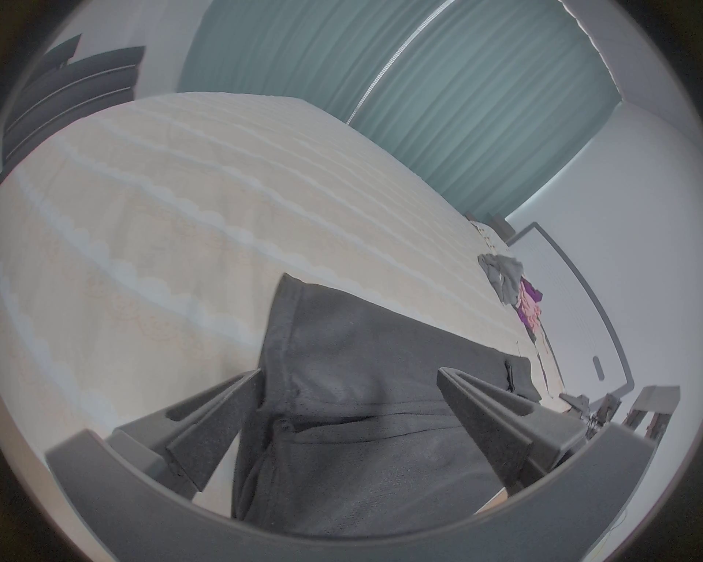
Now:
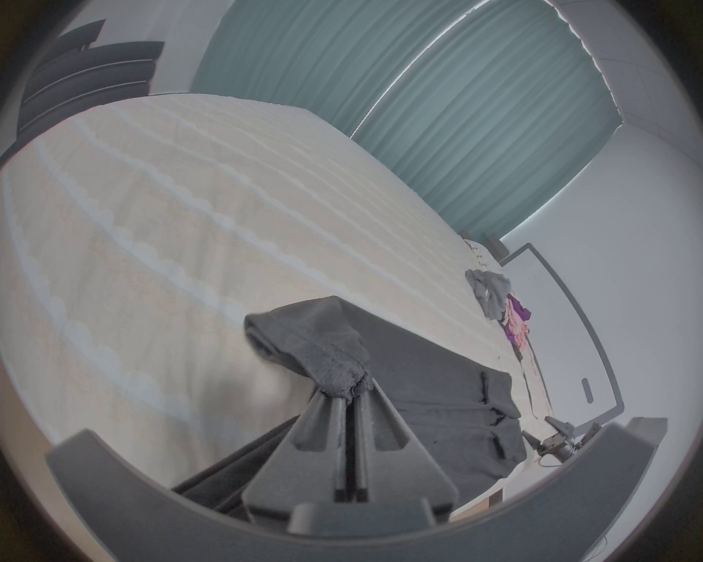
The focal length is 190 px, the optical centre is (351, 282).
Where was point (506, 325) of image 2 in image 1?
[519, 307]
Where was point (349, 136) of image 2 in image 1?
[347, 123]
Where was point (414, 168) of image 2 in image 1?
[415, 151]
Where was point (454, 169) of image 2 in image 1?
[455, 150]
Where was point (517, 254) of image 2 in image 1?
[524, 233]
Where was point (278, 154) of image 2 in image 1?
[283, 149]
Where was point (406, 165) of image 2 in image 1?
[407, 148]
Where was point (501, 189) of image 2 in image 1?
[504, 168]
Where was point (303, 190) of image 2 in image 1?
[317, 188]
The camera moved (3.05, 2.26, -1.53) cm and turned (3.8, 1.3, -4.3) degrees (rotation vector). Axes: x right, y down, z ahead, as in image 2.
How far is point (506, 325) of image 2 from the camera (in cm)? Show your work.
In image 1: (519, 307)
Lens distortion: too large to triangulate
Depth by eye ≈ 66.5 cm
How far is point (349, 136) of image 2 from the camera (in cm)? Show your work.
In image 1: (347, 123)
Lens distortion: too large to triangulate
Depth by eye ≈ 124.0 cm
